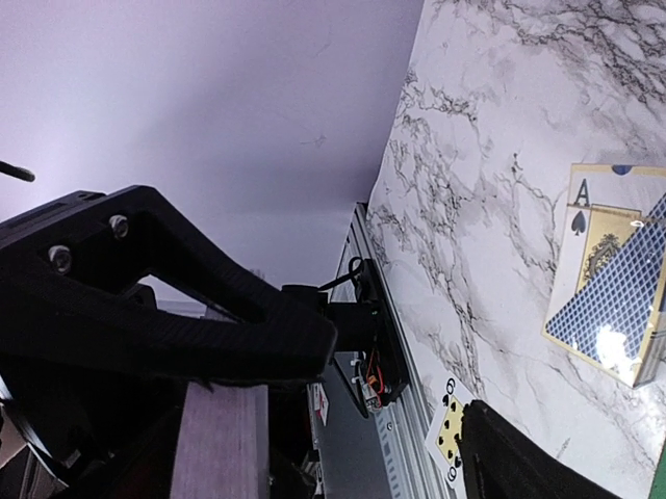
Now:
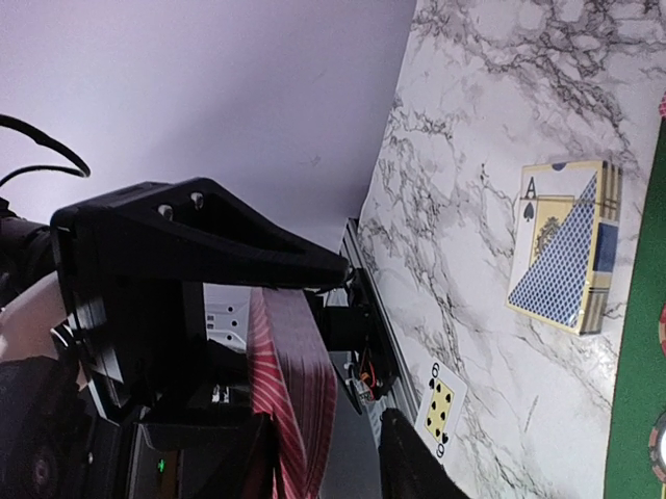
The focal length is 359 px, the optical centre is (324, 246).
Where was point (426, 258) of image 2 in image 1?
[443, 257]
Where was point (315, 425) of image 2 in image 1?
moved
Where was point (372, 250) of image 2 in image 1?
[381, 240]
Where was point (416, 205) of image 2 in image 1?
[433, 195]
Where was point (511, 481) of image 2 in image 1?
out of view
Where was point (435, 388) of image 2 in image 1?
[449, 406]
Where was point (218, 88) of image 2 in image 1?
[211, 63]
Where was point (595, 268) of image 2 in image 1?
[661, 309]
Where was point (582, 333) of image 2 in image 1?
[635, 385]
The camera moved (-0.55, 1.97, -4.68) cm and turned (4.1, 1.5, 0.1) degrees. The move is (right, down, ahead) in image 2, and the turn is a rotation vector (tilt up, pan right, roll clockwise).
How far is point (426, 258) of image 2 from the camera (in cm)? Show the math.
Same point in image 1: (443, 257)
Lens distortion: small
Corrected for the turn = (443, 257) rotated by (-4.1, -1.5, -0.1) degrees = (433, 282)
Parallax in y = 282 − 258 = 24 px
Pixels from centre = 282 − 246 = 36 px
Depth = (focal length × move down − pixels from centre × move ahead) ÷ parallax = (359 × 1.97 − 36 × (-4.68)) ÷ 24 = (707.23 − (-168.48)) ÷ 24 = 875.71 ÷ 24 = 36.5 cm
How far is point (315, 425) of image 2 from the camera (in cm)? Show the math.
Same point in image 1: it moved, so can't triangulate
Depth by eye ≈ 7.4 cm
